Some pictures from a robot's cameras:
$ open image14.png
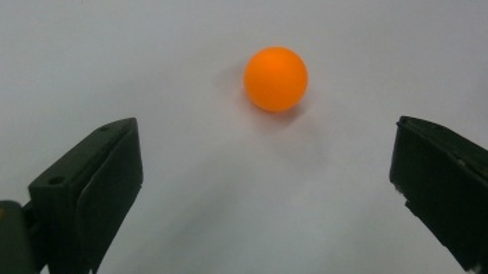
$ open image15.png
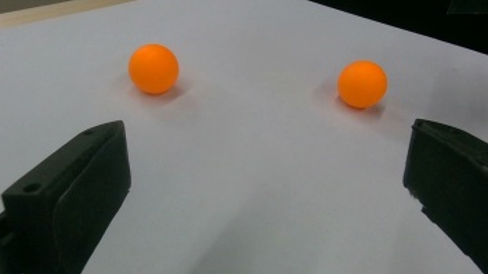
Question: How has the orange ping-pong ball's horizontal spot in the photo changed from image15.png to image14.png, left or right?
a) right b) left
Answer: b

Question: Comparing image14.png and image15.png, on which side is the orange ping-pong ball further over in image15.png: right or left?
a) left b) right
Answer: b

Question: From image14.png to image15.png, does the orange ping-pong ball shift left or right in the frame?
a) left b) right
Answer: b

